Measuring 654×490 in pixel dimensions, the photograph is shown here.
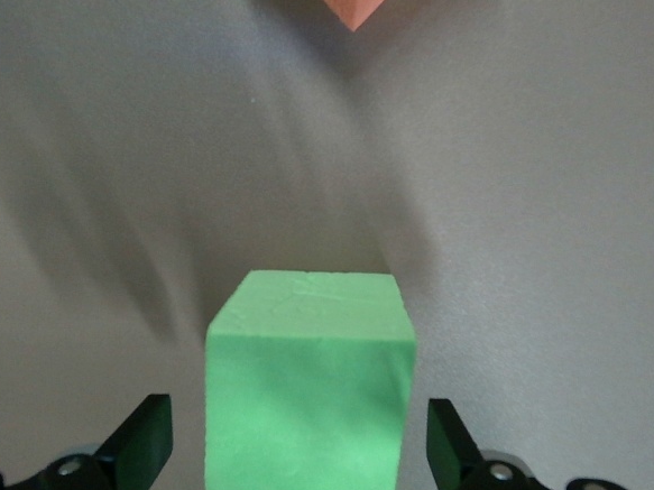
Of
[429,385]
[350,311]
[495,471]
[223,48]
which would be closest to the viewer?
[495,471]

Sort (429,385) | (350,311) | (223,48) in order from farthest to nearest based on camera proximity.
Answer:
(429,385) → (223,48) → (350,311)

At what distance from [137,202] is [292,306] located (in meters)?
0.081

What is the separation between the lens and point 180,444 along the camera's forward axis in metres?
0.200

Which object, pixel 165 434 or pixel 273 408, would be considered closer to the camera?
pixel 273 408

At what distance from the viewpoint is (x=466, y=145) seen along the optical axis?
164 millimetres

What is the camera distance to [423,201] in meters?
0.170

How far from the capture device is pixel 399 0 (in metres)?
0.153

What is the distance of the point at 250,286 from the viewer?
0.158m

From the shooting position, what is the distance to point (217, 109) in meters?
0.164

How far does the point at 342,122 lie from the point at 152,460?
0.132 metres

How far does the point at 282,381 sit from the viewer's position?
121mm

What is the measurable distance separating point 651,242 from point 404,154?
0.105 metres

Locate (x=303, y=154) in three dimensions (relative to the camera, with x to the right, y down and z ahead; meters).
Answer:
(-0.009, -0.035, 0.167)

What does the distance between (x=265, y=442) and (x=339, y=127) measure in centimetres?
11.1

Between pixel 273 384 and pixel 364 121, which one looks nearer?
pixel 273 384

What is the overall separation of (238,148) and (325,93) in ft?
0.128

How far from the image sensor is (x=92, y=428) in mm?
199

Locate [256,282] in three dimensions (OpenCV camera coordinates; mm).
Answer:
(-26, 14, 162)

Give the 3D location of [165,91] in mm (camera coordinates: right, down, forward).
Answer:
(-60, -57, 163)

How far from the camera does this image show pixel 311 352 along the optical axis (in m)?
0.119

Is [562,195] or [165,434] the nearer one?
[165,434]

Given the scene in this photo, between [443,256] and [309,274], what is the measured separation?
54 mm
